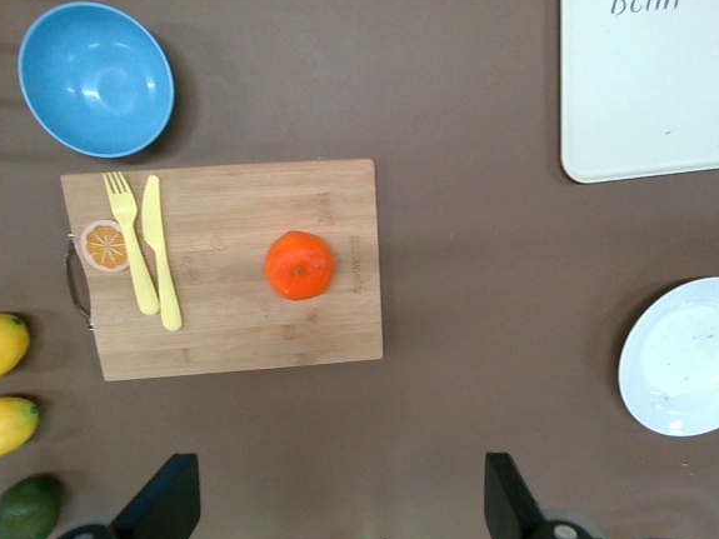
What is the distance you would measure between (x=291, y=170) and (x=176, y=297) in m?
0.193

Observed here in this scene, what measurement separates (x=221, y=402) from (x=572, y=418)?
466mm

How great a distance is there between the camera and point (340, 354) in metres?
0.584

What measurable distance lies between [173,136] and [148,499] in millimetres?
473

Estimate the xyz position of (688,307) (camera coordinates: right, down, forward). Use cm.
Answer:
(42.8, 4.9, 61.2)

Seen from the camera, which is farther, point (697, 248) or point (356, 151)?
point (697, 248)

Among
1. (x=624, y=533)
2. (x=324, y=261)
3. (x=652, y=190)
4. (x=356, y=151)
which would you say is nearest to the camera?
(x=324, y=261)

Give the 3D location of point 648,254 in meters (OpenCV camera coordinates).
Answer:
(0.366, -0.019, 0.599)

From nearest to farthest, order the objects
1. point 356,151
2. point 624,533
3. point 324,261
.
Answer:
point 324,261 → point 356,151 → point 624,533

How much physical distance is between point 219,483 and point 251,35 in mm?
540

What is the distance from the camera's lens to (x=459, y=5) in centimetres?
51.6

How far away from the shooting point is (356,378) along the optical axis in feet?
1.996

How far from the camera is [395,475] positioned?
647 mm

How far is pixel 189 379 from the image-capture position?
592mm

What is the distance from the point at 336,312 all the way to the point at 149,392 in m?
0.251

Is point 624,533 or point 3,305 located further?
point 624,533

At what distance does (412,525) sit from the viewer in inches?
26.33

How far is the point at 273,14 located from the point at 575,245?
434 mm

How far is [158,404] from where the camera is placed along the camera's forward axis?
0.596 m

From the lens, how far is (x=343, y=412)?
61.8 centimetres

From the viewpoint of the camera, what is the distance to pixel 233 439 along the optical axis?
0.615 metres

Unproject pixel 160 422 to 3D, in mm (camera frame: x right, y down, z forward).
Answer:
(-247, 190, 602)
